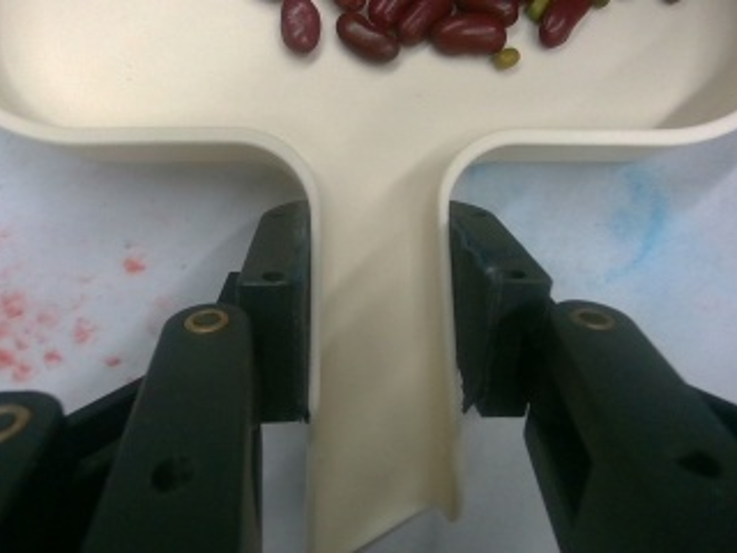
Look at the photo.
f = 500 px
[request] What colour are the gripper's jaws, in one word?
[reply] Black
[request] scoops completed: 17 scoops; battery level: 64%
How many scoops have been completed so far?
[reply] 17 scoops have been completed.
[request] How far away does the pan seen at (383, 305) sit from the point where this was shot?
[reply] 101 millimetres
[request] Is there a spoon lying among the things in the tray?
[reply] No, there is no spoon in view in the tray.
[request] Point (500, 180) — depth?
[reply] 107 millimetres
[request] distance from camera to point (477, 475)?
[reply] 104 millimetres
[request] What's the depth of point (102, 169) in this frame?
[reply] 107 millimetres
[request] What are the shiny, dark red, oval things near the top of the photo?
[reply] Kidney beans
